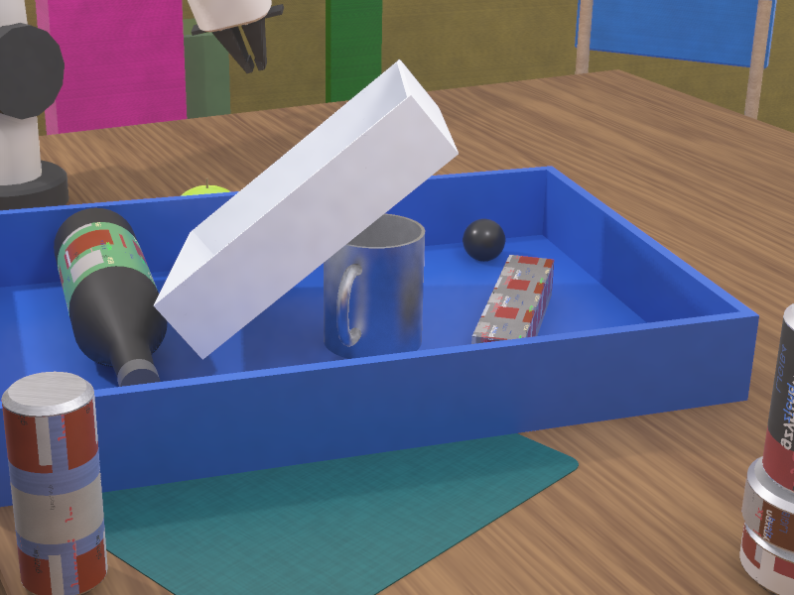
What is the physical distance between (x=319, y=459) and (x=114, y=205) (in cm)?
40.7

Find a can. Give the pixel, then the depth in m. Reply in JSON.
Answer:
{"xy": [56, 483], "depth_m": 0.787}

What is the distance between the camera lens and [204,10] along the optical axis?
1642mm

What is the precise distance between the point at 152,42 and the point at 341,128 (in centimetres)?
163.0

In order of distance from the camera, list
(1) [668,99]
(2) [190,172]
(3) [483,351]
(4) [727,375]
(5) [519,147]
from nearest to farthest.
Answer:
1. (3) [483,351]
2. (4) [727,375]
3. (2) [190,172]
4. (5) [519,147]
5. (1) [668,99]

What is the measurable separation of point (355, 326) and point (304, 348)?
0.058 metres

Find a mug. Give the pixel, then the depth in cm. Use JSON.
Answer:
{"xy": [376, 291], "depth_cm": 110.4}

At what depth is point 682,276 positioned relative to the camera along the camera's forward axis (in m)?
1.145

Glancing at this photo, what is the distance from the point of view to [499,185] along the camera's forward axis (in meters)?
1.383

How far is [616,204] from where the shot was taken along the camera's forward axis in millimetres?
1528

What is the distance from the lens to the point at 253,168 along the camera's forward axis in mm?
1626

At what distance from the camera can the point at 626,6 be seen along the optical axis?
290.9 centimetres

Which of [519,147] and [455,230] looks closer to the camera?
[455,230]

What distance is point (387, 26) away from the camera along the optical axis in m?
3.904

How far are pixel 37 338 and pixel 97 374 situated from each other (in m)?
0.093

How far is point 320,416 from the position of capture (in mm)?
967

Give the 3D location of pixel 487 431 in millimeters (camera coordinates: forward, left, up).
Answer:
(1018, -69, -102)

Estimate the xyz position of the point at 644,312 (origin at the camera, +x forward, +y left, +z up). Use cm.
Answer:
(121.8, -22.5, -1.4)

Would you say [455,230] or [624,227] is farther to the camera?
[455,230]
